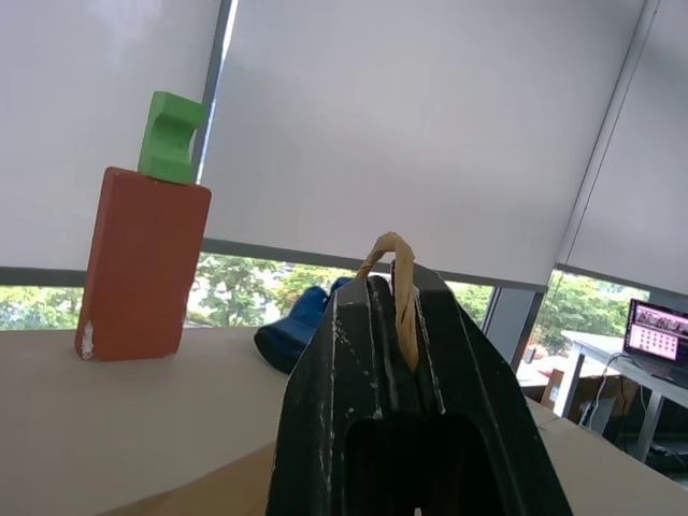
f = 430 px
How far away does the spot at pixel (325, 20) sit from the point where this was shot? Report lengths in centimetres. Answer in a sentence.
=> The spot at pixel (325, 20) appears at a camera distance of 83.1 cm.
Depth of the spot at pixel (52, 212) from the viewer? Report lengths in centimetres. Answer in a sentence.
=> Looking through the camera, the spot at pixel (52, 212) is about 67.4 cm away.
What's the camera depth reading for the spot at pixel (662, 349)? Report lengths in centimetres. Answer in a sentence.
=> The distance from the camera to the spot at pixel (662, 349) is 138.1 cm.
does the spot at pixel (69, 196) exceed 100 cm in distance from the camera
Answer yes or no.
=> no
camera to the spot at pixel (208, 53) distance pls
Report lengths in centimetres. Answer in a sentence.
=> The spot at pixel (208, 53) sits 72.7 cm from the camera.
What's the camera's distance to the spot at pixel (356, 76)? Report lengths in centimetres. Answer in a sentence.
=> The distance between the lens and the spot at pixel (356, 76) is 90.2 cm.
